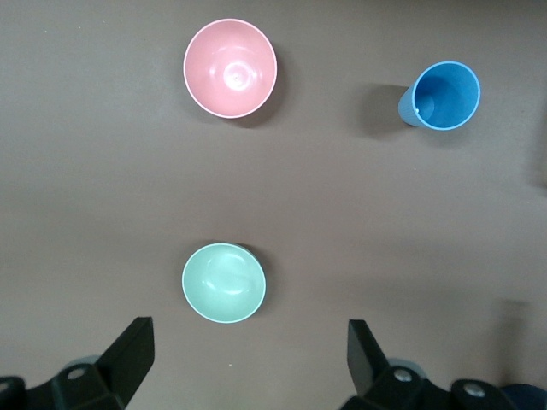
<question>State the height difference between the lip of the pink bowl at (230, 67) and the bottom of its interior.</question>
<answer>Roughly 4.0 centimeters.</answer>
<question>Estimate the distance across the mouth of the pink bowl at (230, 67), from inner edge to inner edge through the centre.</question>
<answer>Roughly 12.6 centimeters.</answer>
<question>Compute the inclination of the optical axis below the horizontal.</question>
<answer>Roughly 80°.</answer>
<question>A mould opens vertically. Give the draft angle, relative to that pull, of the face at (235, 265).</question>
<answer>Roughly 85°.</answer>
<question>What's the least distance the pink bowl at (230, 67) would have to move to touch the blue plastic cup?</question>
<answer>Roughly 17.6 centimeters.</answer>
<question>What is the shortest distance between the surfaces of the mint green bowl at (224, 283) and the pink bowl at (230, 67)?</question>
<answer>Roughly 20.2 centimeters.</answer>
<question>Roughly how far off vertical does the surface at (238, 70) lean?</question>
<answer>Roughly 84°.</answer>
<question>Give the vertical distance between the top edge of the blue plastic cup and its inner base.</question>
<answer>Roughly 10.1 centimeters.</answer>
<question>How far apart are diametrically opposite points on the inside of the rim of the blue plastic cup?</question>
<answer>Roughly 7.7 centimeters.</answer>
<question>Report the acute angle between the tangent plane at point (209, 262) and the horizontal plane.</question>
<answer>Roughly 33°.</answer>
